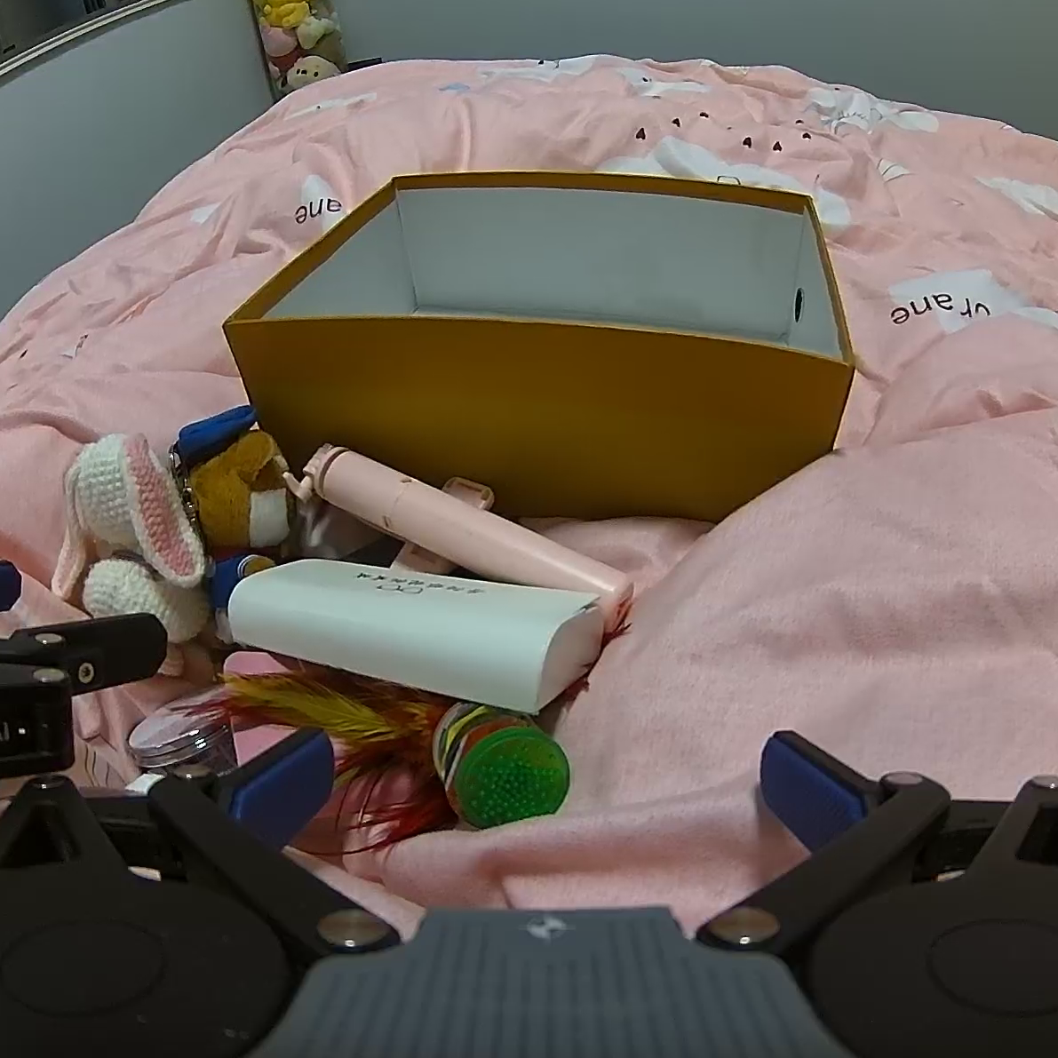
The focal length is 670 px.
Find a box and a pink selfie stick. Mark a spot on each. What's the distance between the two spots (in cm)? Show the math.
Box: at (588, 346), depth ~ 26.7 cm
Pink selfie stick: at (401, 505), depth ~ 29.7 cm
Difference across the image ~ 10.5 cm
Depth difference = 29.7 - 26.7 = 3.0 cm
Straight-line distance = sqrt(difference across the image**2 + depth difference**2) = sqrt(10.5**2 + 3.0**2) = 10.9 cm
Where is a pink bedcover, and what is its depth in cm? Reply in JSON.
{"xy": [993, 593], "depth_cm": 17.0}
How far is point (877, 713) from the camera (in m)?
0.170
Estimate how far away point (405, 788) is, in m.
0.237
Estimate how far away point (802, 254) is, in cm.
37.6
